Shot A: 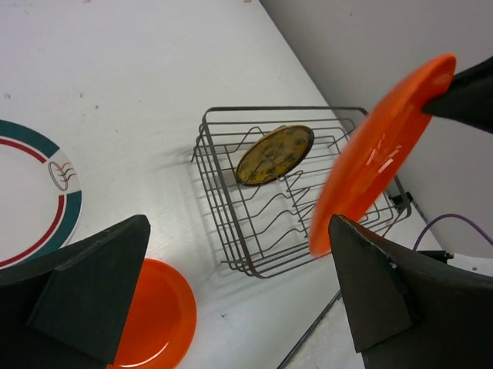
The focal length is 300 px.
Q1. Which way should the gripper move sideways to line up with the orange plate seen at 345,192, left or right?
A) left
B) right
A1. B

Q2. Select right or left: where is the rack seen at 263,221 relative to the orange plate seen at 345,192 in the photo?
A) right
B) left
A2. B

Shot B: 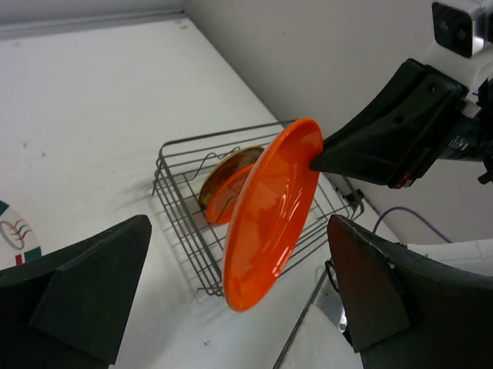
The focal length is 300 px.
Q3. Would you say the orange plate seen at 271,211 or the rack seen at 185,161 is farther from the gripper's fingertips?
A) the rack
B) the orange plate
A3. A

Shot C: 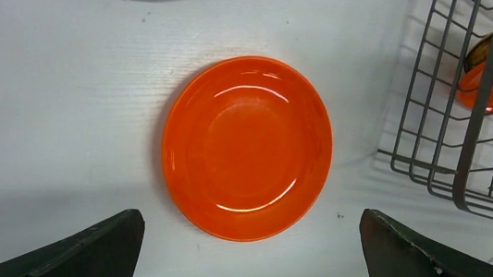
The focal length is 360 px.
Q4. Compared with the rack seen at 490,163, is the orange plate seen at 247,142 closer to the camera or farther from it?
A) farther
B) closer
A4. B

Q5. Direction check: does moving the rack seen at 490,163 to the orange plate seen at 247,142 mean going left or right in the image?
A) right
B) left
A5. B

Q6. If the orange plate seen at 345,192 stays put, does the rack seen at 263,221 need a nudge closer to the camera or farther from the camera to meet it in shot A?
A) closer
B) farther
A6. A

